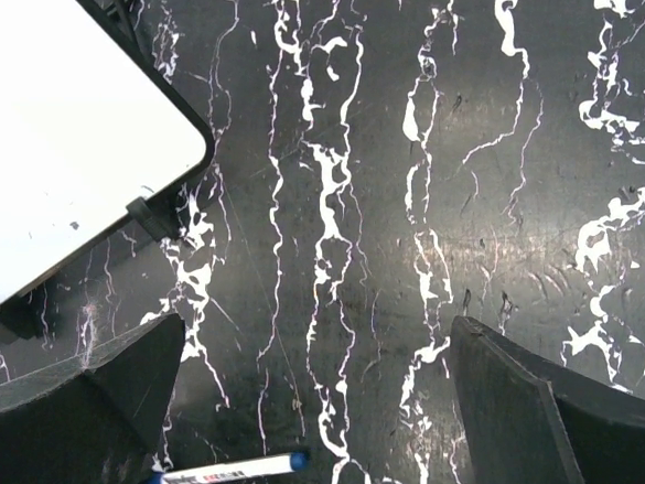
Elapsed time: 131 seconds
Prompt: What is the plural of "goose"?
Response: Geese

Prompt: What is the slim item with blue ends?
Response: It is a marker pen.

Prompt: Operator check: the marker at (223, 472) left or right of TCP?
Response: Left.

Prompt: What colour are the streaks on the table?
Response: White

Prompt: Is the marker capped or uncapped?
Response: The marker is capped.

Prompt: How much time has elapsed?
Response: 131 seconds have elapsed.

